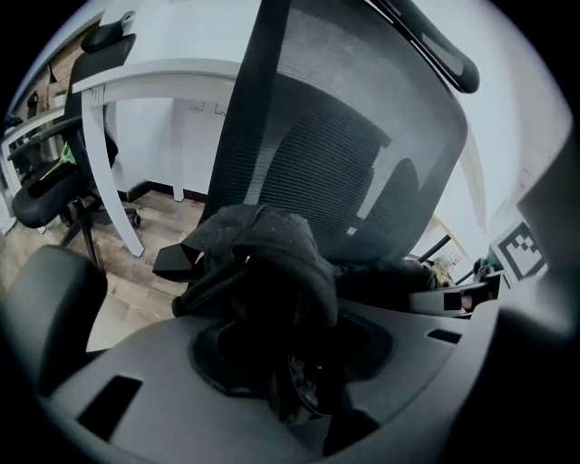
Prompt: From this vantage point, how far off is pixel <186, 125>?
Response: 0.494 metres

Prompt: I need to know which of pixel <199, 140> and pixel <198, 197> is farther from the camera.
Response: pixel <198, 197>

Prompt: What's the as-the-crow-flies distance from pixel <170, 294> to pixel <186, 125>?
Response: 0.805 metres

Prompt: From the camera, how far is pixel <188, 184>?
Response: 0.710 metres

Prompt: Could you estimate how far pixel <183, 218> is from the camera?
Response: 0.667 metres

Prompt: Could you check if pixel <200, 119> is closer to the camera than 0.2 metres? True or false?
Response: false

